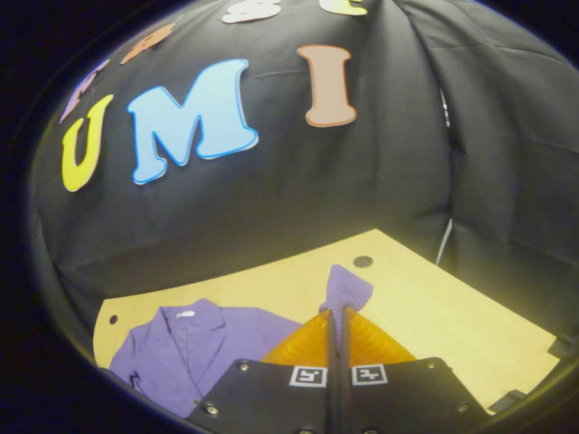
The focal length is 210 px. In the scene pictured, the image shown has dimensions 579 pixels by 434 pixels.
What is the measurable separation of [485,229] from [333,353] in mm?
632

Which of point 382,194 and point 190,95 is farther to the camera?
point 382,194

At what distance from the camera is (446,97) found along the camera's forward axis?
14.08 inches

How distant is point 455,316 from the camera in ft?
0.78

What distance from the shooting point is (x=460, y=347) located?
0.580 feet

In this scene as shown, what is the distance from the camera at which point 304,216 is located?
560mm

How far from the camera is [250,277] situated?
533 mm

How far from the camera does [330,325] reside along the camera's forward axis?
0.11 metres

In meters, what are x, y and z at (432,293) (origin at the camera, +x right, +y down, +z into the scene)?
(0.281, 0.178, 0.315)

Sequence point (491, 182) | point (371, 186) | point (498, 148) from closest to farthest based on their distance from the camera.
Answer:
1. point (498, 148)
2. point (491, 182)
3. point (371, 186)

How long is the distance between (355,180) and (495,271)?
0.57 meters

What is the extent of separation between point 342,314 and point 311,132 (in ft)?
1.55

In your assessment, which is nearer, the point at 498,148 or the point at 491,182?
the point at 498,148

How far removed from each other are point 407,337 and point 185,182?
1.914 ft

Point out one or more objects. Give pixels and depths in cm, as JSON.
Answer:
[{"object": "purple collared garment", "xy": [194, 352], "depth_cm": 28.7}, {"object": "table", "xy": [438, 320], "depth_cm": 24.8}]

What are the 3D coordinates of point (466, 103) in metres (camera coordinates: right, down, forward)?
(0.436, -0.361, 0.305)

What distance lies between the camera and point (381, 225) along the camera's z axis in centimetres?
62.3

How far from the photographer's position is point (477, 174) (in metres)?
0.38
